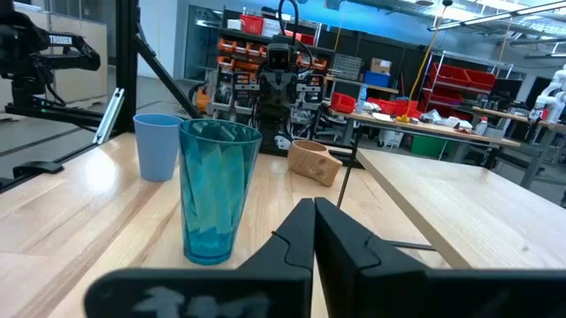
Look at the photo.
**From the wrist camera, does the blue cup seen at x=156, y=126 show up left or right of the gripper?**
left

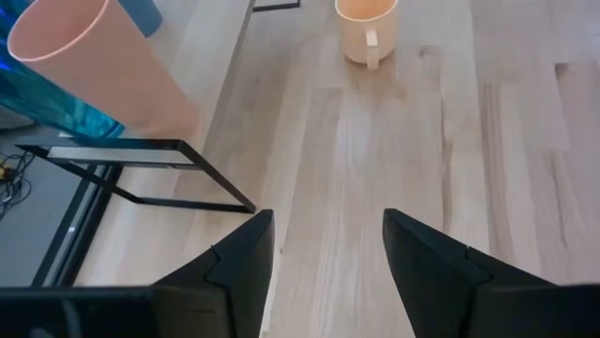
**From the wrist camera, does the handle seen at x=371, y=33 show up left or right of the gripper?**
right

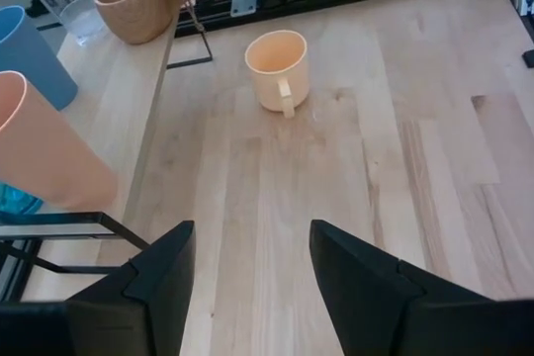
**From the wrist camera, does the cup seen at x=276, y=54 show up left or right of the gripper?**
right

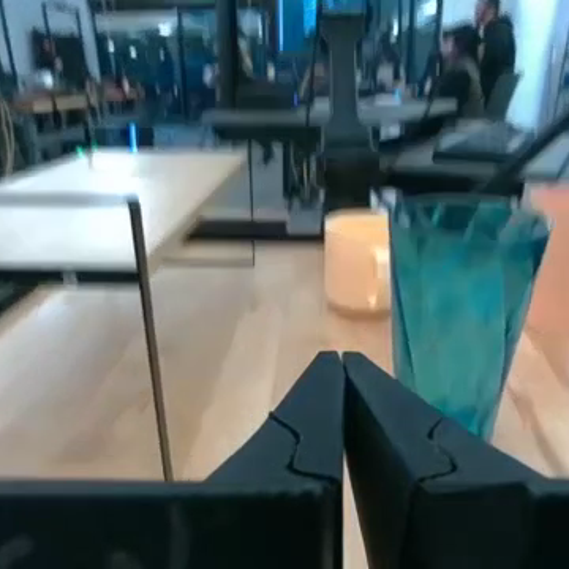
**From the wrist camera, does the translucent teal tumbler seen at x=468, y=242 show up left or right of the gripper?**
right

